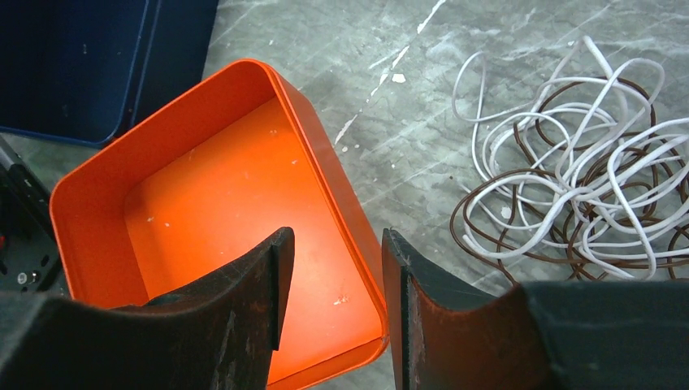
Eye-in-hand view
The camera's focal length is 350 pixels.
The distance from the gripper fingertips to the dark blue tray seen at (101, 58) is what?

Measured from the fingertips, the dark blue tray seen at (101, 58) is 308 millimetres away.

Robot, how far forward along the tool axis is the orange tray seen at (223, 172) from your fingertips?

Moving straight along its axis, the tool tip reaches the level of the orange tray seen at (223, 172) after 102 millimetres.

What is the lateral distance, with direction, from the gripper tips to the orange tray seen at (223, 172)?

Laterally, the orange tray seen at (223, 172) lies away from the gripper tips by 91 millimetres left.

